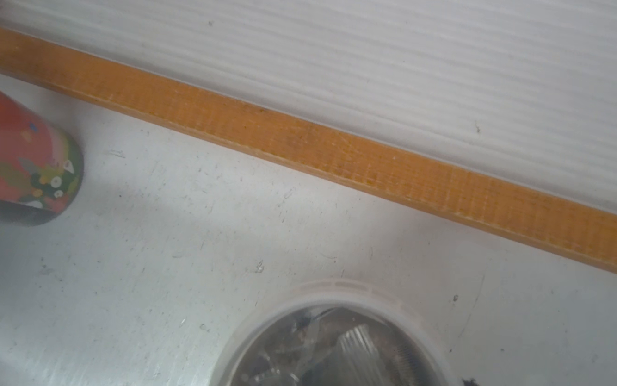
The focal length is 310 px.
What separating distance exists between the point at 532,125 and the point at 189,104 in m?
0.166

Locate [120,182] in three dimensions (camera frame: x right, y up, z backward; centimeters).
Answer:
(-10.1, 0.4, -16.7)

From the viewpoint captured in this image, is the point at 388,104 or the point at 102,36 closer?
the point at 388,104

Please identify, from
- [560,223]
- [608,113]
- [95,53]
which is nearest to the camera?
[560,223]

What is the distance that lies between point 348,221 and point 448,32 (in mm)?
107

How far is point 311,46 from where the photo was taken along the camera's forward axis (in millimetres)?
173

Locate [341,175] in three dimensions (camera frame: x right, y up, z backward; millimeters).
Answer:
(15, 7, -139)

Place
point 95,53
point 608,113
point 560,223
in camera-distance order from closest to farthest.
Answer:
point 560,223 → point 608,113 → point 95,53

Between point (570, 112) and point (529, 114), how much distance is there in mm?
20

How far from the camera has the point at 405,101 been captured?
162mm

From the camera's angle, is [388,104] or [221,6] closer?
[388,104]

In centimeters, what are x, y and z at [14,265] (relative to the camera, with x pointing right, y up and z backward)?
(-15.4, -3.6, -16.0)

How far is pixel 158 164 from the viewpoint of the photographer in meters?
0.169

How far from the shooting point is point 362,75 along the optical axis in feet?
0.548

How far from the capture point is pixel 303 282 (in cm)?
14.7

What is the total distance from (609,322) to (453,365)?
0.072 m

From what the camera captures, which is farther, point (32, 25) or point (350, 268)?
point (32, 25)

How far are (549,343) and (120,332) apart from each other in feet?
0.661

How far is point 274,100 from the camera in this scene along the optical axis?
0.548ft

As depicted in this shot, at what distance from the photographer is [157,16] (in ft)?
0.604

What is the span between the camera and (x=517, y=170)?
0.149 metres

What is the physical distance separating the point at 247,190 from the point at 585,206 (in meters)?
0.156

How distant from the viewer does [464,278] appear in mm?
143
